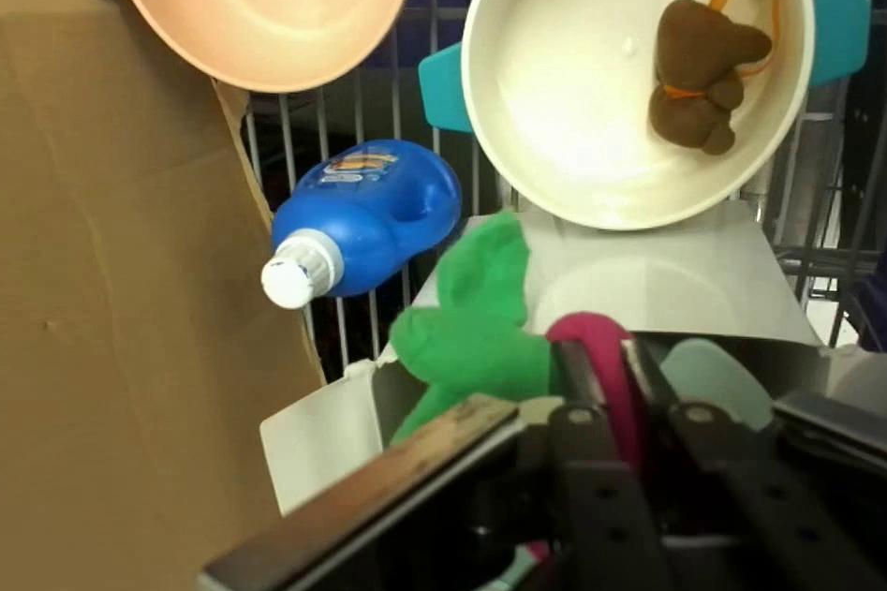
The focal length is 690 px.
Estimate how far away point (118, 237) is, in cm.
28.6
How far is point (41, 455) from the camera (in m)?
0.26
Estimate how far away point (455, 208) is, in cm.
31.3
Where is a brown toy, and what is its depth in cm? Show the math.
Location: (709, 44)
Edges: (656, 60), (743, 95)
Span in pixels = √((743 - 656)² + (95 - 60)²) = 94 px
True span ≈ 3.9 cm
Depth = focal length · true span / span in pixels = 690 · 3.9 / 94 = 28.6 cm
